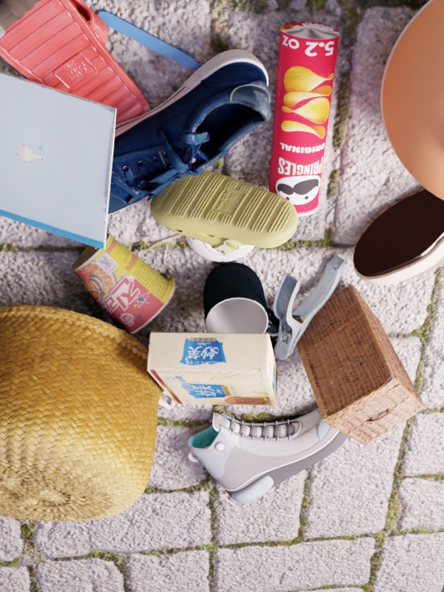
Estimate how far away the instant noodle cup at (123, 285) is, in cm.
99.9
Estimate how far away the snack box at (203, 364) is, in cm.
103.6
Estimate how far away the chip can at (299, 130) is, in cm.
91.2
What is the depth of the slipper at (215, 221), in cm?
94.8
